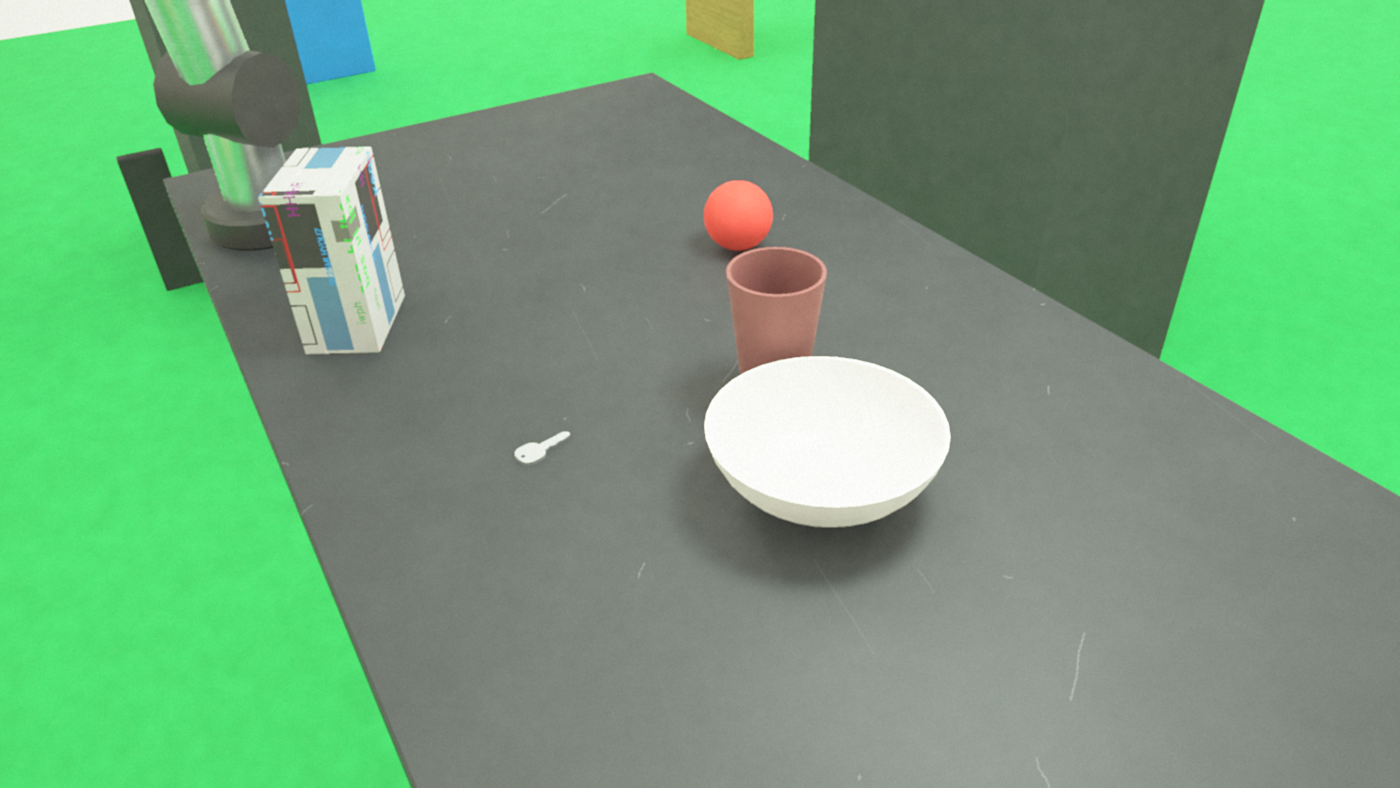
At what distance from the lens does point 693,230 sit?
1.101 meters

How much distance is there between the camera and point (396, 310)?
97.3 cm

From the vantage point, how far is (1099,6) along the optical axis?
1487 millimetres

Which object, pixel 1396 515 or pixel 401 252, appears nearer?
pixel 1396 515

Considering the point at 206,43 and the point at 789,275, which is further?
the point at 206,43

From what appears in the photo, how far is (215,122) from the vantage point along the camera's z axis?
3.320 ft

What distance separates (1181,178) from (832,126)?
2.214 feet

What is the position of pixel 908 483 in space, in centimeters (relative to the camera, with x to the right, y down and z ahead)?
(15.0, 6.5, 73.1)

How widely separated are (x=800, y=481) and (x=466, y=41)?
3.765 meters

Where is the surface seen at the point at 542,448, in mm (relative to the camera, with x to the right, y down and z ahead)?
(-124, 43, 797)

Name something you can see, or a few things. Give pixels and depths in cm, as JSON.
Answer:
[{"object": "bowl", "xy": [826, 439], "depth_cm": 79.4}, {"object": "box", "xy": [334, 249], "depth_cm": 85.8}]

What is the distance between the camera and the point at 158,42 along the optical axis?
204.3 centimetres

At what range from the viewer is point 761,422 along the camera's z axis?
2.588 ft

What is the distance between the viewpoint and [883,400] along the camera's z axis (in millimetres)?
785

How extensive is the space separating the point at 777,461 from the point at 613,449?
0.427 feet

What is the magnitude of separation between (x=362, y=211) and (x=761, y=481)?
42.7cm

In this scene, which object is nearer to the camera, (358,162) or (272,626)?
(358,162)

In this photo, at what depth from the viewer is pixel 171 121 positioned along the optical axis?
1.038 metres
